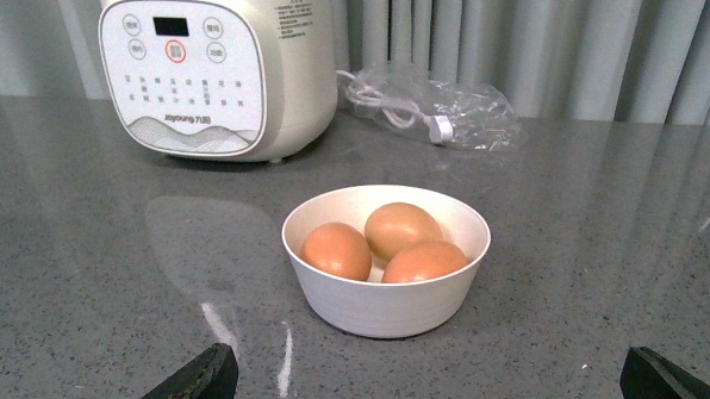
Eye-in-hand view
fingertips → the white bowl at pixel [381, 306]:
13.6 cm
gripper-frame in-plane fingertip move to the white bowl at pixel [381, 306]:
left 0.9 cm and down 7.2 cm
